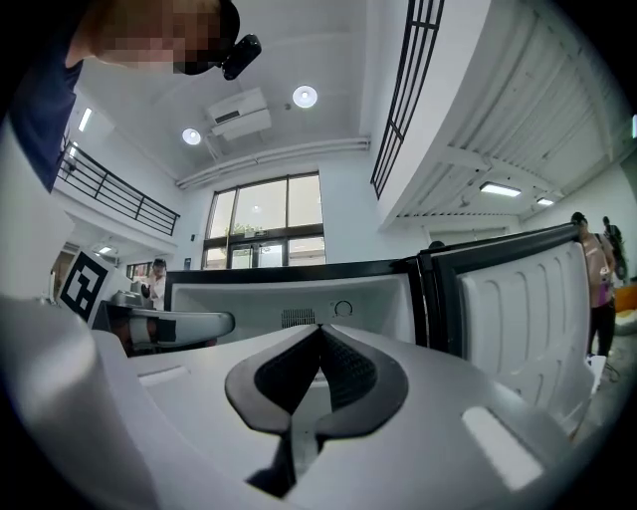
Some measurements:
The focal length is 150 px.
What depth would a depth sensor at the camera report for the surface at column 371, row 175 in m?
Answer:
3.37
How far does the round knob near column 342, row 309 sit from the surface at column 245, row 203 in m?
Answer:
4.60
Which is at a greater distance from the camera, the surface at column 245, row 203 or the round knob near column 342, row 309?
Answer:
surface at column 245, row 203
If you measured straight from the surface at column 371, row 175 to the surface at column 241, row 176 with a ruler, what would you get in m?
Answer:
3.74
Estimate the real-world distance between the surface at column 351, row 118 and the surface at column 347, row 247. Report lengths in m.
Answer:
3.33
Is the camera more than 1.7 metres away from the surface at column 293, row 255?
Answer:
yes
If you measured straight from the surface at column 306, row 134 to the surface at column 293, row 255 with a ruler, what would you get in m?
Answer:
3.31
Give me the depth of the surface at column 351, row 118. Report lengths in m.
Answer:
3.05
